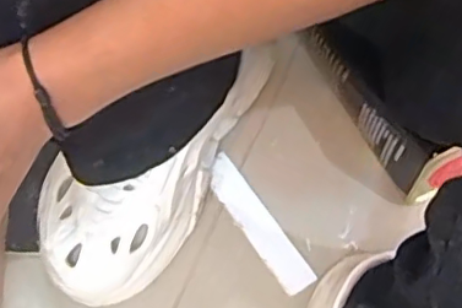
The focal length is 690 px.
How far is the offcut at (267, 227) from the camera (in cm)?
52.3
